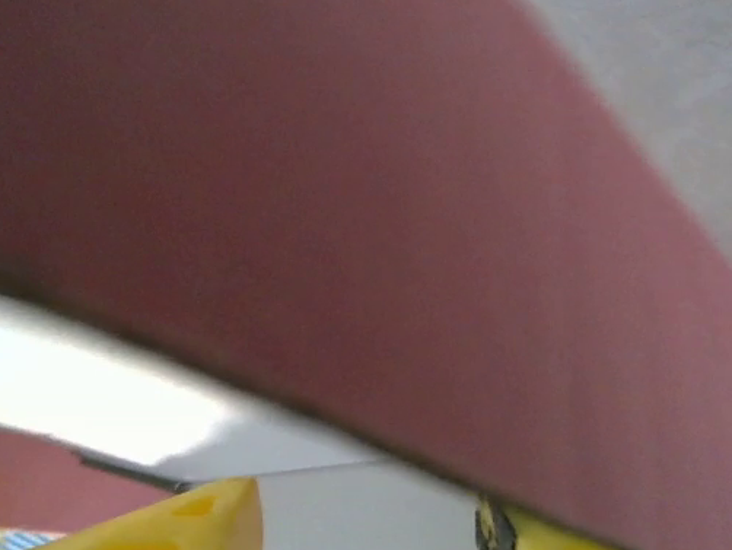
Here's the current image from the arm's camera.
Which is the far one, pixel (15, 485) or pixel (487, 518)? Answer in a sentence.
In terms of distance to the camera, between pixel (15, 485) and pixel (487, 518) the larger belongs to pixel (15, 485).
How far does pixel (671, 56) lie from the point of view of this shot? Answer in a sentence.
Pixel (671, 56) is at a depth of 8in.
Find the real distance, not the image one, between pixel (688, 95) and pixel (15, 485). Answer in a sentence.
A string stretched from pixel (688, 95) to pixel (15, 485) would measure 11in.
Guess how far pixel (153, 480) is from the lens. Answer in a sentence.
The camera depth at pixel (153, 480) is 8in.
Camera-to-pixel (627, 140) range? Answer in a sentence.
Pixel (627, 140) appears at a camera distance of 9in.
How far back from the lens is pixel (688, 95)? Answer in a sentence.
Pixel (688, 95) is at a depth of 8in.
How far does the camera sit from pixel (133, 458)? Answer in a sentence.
Pixel (133, 458) sits 8in from the camera.
